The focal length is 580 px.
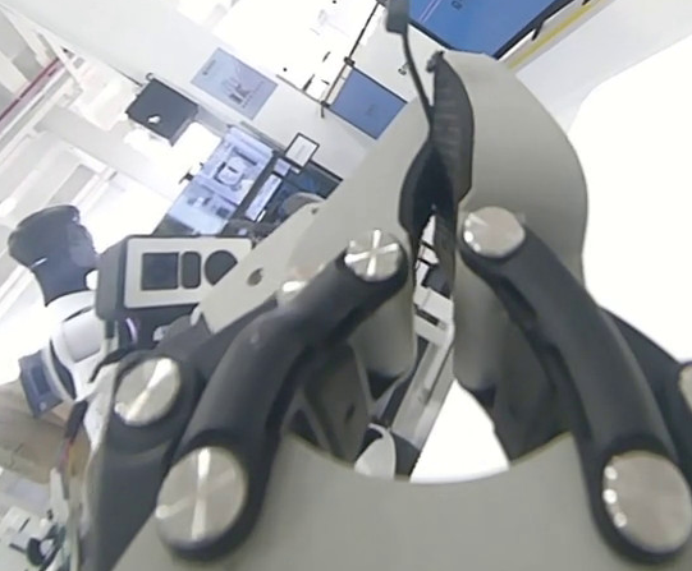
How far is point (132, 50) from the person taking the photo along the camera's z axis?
136.03 inches

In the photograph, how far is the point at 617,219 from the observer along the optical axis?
0.516 meters

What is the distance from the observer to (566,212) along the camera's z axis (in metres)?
0.090

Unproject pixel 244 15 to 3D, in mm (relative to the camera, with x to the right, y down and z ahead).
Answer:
(-1027, -2597, 5384)

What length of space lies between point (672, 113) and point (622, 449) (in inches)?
21.37

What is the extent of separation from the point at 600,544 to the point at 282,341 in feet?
0.138

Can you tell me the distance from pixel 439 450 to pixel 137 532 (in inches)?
25.64

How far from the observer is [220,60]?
11.971ft

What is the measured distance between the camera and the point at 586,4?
2581 millimetres

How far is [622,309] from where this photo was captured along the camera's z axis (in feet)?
1.518

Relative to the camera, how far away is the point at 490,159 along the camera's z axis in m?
0.092

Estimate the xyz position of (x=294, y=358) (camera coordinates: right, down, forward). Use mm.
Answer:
(-5, 8, 81)

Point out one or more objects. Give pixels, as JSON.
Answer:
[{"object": "black zip tie", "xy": [401, 27]}]

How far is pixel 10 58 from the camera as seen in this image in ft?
14.615
